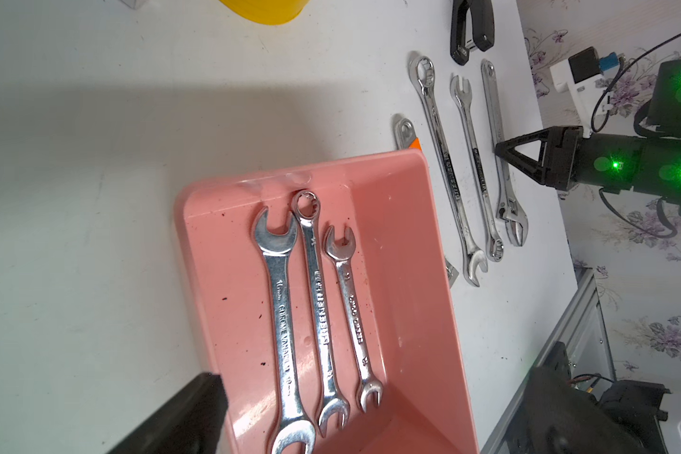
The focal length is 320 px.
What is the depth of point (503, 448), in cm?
41.1
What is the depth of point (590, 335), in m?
0.64
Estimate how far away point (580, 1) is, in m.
0.57
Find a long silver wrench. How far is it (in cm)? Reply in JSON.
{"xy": [460, 90], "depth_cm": 41.7}
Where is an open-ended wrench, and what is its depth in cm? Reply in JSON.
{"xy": [340, 252], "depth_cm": 26.3}
